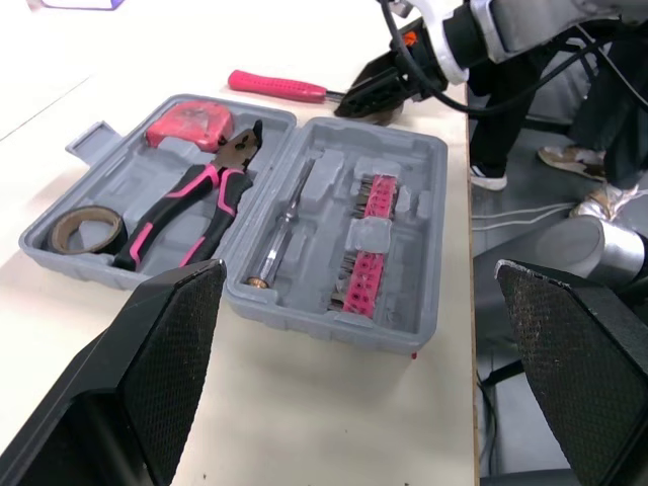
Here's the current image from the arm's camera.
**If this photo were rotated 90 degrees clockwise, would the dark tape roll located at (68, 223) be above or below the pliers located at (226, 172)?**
above

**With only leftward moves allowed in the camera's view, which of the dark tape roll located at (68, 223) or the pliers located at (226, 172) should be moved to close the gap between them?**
the pliers

